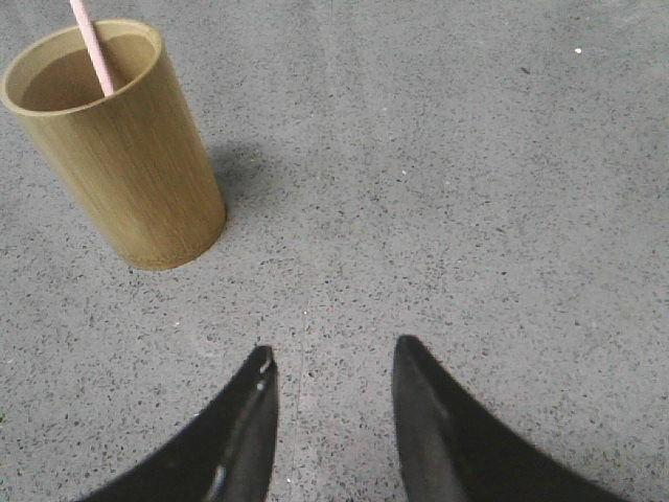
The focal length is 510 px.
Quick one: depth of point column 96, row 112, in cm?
23.8 centimeters

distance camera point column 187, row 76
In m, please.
0.469 meters

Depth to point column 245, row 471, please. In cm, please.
7.6 centimeters

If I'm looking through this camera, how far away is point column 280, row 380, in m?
0.284 meters

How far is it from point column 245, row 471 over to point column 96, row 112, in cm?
21.0 centimeters

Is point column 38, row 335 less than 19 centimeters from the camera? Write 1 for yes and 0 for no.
0

